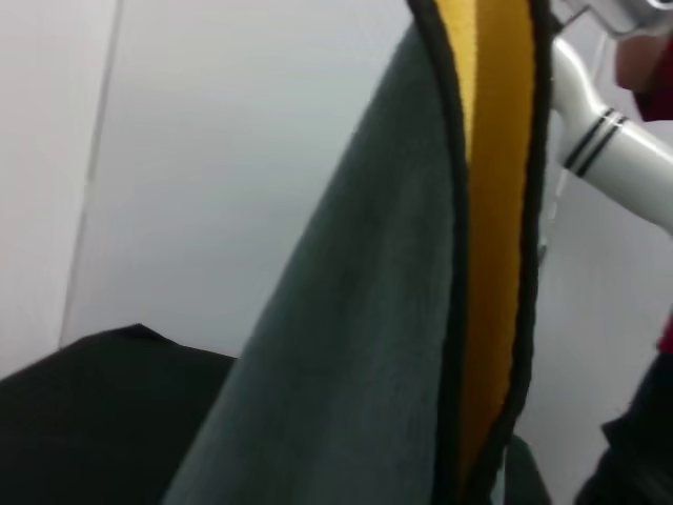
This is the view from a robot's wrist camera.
In the real scene, the point at (x=139, y=129) and the point at (x=64, y=230) are separated by 155 millimeters, point to point.
The point at (x=599, y=385) lies at roughly 1331 millimeters from the camera.
The point at (x=617, y=237) has a depth from the camera of 1318 millimeters.
In this image, the depth of the point at (x=64, y=230) is roughly 797 millimeters.
The depth of the point at (x=38, y=28) is 671 millimeters.
